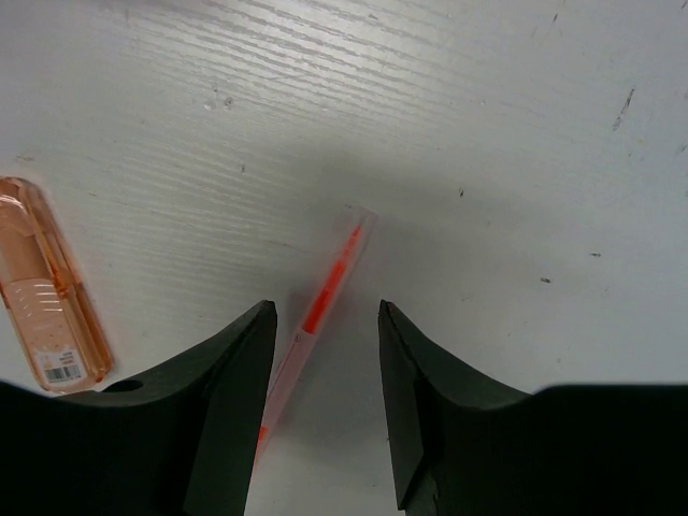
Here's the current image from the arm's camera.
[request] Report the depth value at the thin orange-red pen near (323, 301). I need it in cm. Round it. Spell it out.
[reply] Seventeen centimetres.
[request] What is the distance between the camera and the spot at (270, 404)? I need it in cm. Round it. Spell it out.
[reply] Eighteen centimetres.
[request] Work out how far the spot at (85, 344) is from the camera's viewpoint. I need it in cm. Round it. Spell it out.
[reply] Sixteen centimetres.
